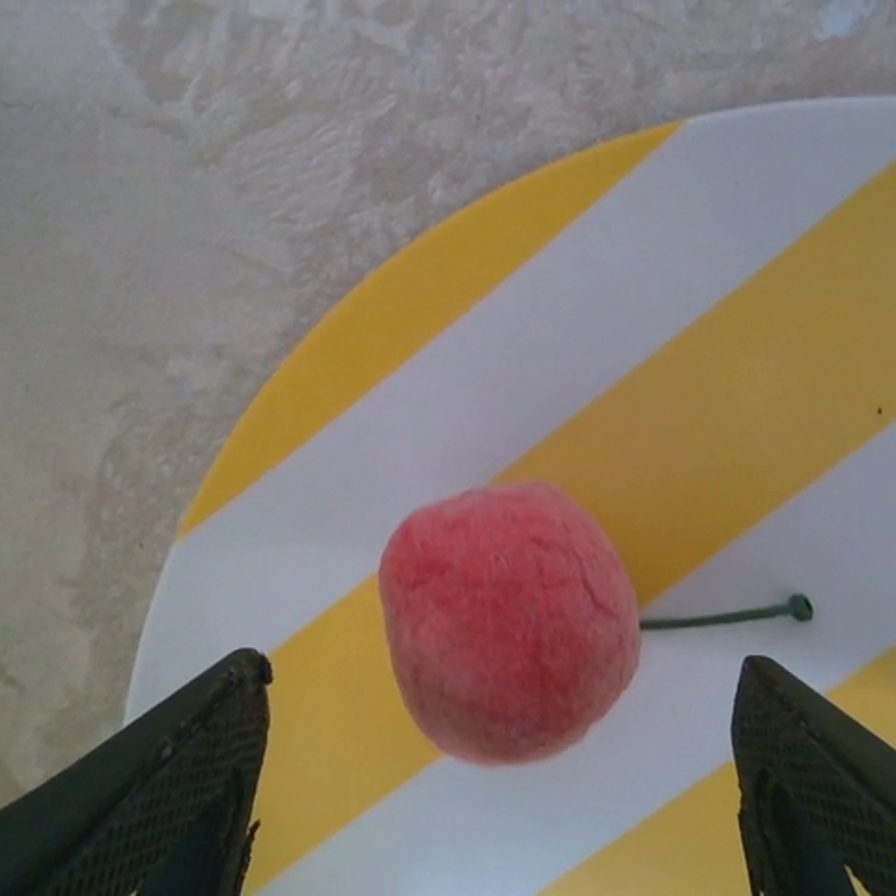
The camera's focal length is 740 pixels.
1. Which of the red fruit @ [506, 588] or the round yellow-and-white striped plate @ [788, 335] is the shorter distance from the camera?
the red fruit
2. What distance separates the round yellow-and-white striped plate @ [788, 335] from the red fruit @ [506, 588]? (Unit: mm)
71 mm
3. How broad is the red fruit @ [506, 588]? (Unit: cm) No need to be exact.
4 cm
